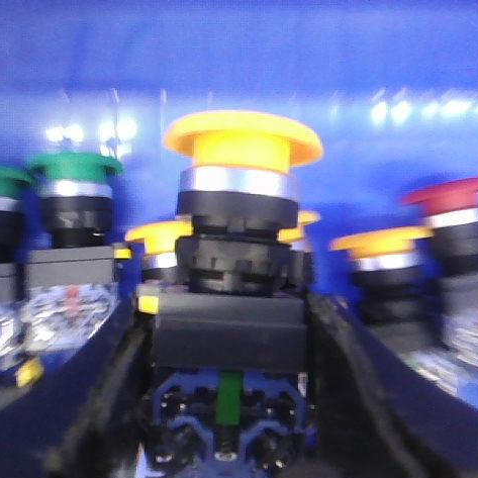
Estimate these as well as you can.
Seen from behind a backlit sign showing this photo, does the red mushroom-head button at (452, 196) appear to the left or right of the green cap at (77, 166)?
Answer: left
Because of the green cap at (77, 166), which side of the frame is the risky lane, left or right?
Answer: left
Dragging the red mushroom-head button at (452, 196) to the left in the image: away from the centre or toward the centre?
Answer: toward the centre
